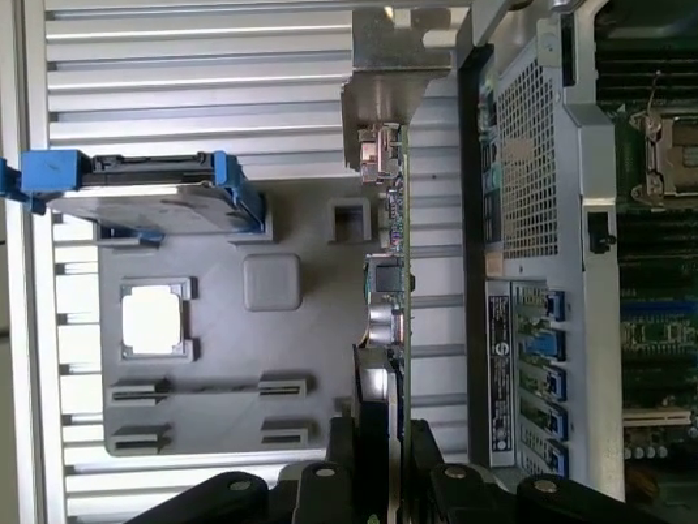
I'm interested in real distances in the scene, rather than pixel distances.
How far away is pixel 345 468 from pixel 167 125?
0.35 meters

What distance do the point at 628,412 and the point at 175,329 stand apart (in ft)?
1.12

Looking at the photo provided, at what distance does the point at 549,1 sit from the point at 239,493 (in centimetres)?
26.2

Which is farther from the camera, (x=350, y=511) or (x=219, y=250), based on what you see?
(x=219, y=250)

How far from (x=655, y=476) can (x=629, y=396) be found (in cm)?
5.7

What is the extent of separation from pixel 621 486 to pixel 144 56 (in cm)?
42.7

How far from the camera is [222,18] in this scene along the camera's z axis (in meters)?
0.41

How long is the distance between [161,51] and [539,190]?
0.31m

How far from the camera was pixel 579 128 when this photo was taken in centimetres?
24.1

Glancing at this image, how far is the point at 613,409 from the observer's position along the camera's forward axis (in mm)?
237

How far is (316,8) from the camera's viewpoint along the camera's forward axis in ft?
1.35

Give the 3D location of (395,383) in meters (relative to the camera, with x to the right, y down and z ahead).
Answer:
(0.013, 0.035, 0.146)

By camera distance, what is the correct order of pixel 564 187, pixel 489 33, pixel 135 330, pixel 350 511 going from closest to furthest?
pixel 350 511 → pixel 564 187 → pixel 489 33 → pixel 135 330

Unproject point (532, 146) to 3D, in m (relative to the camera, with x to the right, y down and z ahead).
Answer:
(0.105, -0.066, 0.296)

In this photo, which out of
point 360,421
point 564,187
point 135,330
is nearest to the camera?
point 360,421

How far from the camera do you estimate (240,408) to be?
0.39 m

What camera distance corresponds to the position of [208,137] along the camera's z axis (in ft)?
1.33

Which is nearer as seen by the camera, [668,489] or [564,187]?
[564,187]

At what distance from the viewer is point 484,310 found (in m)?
0.39

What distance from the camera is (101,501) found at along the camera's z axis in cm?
39.4

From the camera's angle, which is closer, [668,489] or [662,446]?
[668,489]

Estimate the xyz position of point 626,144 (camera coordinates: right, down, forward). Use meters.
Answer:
(0.210, -0.089, 0.393)

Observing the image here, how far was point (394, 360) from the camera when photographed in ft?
0.51
